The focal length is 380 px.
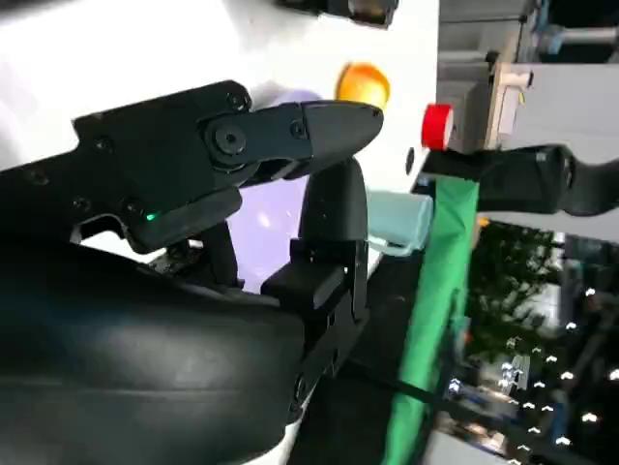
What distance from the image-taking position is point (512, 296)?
4.089 metres

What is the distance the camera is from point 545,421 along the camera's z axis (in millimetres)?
4396

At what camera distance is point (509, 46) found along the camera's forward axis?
1.718 metres

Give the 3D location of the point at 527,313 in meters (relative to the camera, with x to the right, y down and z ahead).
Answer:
(2.397, 0.850, 4.142)

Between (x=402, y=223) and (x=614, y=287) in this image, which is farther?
(x=614, y=287)

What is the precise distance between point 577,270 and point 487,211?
4.099m

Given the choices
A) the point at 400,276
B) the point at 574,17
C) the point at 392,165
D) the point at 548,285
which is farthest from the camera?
the point at 548,285

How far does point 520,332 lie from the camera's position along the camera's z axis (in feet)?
13.582

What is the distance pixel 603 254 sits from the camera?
15.035ft

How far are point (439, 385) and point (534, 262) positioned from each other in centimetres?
349.1

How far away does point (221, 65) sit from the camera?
26.4 centimetres

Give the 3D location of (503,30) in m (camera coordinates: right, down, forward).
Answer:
(0.966, -1.027, 1.872)

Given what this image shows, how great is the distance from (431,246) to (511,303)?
3.627 metres

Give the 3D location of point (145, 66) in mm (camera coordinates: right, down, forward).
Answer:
(-93, -96, 213)

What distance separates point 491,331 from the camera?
4124 mm

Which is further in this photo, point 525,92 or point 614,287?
point 614,287

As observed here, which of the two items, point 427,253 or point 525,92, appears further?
point 525,92

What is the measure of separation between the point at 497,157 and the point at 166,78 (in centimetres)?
146.9

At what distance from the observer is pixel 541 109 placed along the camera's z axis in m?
1.897

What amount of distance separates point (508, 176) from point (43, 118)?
4.930 ft

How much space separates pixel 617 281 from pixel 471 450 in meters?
3.521

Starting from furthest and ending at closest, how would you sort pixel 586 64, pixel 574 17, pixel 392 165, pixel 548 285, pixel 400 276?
pixel 548 285 > pixel 574 17 > pixel 586 64 > pixel 400 276 > pixel 392 165

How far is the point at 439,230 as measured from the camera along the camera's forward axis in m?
1.102
